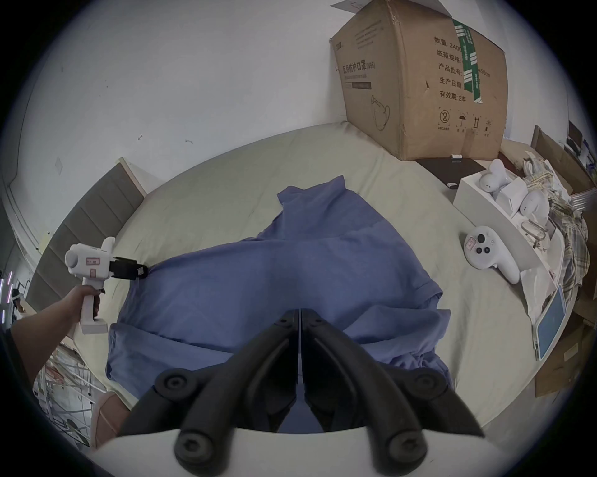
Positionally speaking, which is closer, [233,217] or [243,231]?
[243,231]

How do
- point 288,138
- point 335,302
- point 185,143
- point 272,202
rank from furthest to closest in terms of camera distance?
point 185,143 → point 288,138 → point 272,202 → point 335,302

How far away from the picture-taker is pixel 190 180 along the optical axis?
0.748 m

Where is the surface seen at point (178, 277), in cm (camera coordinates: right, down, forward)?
(-25.4, 8.1, 31.2)

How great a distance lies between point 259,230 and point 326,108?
0.858m

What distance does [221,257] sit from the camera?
0.316m

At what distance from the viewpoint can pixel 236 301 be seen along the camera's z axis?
0.253 meters

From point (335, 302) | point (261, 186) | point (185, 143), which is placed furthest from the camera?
point (185, 143)

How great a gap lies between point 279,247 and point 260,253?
0.036 m

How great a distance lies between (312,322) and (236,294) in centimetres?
21.1

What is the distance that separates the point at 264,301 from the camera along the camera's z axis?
0.793ft

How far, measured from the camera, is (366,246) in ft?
0.836

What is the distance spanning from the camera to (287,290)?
0.243 metres

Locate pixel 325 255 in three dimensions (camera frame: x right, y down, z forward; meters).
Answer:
(0.041, 0.026, 0.265)

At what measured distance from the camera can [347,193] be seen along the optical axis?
341mm

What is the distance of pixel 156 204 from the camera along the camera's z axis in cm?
70.1

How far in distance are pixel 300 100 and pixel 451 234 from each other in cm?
93.1

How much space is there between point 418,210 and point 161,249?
2.091ft

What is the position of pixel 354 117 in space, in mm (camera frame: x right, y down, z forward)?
(272, -589, 701)

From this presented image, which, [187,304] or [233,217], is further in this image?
[233,217]

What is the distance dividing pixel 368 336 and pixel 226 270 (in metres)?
0.247

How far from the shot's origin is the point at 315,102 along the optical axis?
0.761 m

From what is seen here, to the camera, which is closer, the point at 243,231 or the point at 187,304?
the point at 187,304
